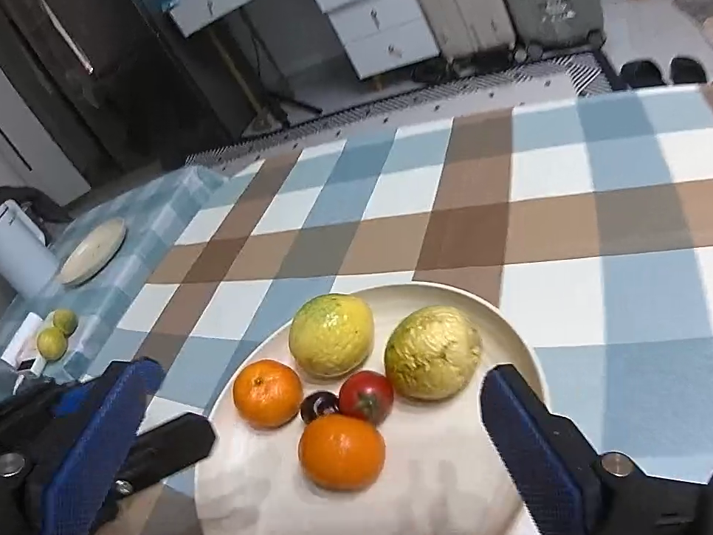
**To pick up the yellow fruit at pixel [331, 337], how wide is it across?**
~4.9 cm

